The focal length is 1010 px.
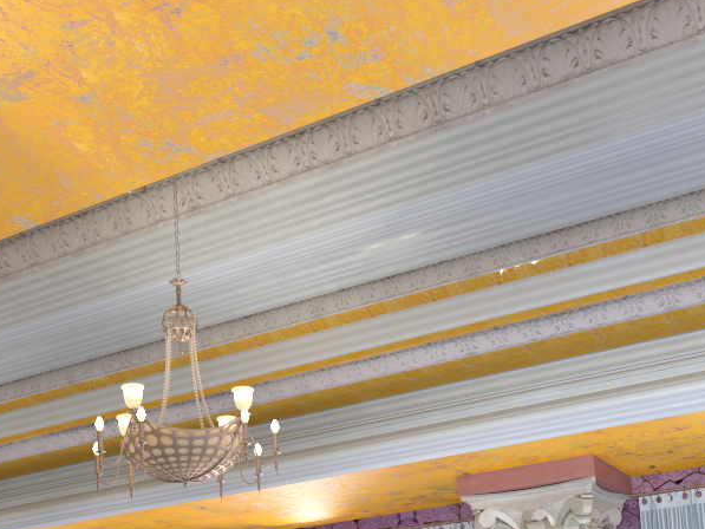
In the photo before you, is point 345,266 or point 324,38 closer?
point 324,38

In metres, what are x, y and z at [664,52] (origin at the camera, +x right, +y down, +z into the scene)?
(1.54, -1.00, 5.45)

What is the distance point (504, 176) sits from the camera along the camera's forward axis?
5923 mm

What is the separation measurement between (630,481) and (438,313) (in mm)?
2517

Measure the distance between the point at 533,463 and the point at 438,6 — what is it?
5.16 meters

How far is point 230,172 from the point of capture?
6540 millimetres

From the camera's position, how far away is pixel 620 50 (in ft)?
18.1

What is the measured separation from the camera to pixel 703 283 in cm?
594

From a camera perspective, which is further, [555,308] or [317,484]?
[317,484]

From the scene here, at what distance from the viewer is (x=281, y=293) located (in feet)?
22.7

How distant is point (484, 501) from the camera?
7389 mm

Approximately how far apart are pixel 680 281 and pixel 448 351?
1508 mm

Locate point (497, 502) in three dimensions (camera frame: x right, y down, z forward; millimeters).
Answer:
(1086, 1729, 7375)

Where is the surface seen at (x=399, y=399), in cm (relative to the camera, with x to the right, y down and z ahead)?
(34, 96, 738)

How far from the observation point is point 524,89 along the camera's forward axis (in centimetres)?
575

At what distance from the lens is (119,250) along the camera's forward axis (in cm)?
700

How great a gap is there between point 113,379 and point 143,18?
17.8 feet

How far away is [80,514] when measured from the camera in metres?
8.26

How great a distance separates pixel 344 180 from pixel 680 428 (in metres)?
2.64

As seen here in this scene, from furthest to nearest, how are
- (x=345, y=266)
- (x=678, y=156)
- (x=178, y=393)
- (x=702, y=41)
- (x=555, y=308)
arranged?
1. (x=178, y=393)
2. (x=345, y=266)
3. (x=555, y=308)
4. (x=678, y=156)
5. (x=702, y=41)

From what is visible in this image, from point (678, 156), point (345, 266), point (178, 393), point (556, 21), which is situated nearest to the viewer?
point (556, 21)

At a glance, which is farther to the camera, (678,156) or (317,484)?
(317,484)

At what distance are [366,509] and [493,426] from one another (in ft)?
7.61
